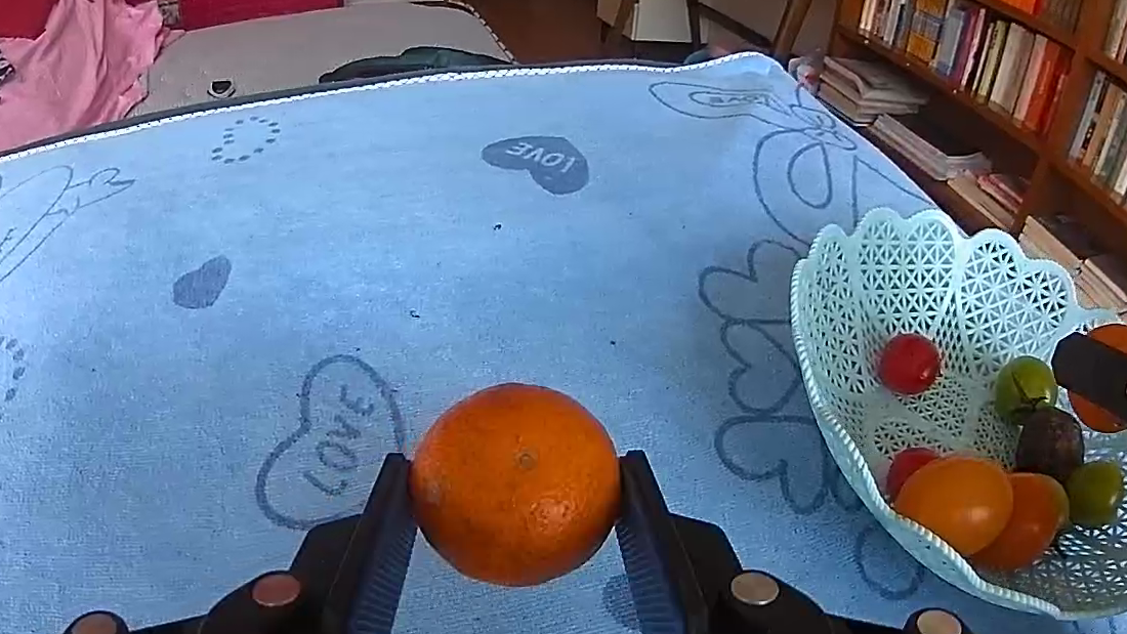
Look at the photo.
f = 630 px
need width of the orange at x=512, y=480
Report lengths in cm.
approximately 3.7 cm
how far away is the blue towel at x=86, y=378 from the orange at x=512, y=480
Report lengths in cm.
approximately 23.8 cm
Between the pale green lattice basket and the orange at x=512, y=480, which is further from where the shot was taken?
the pale green lattice basket
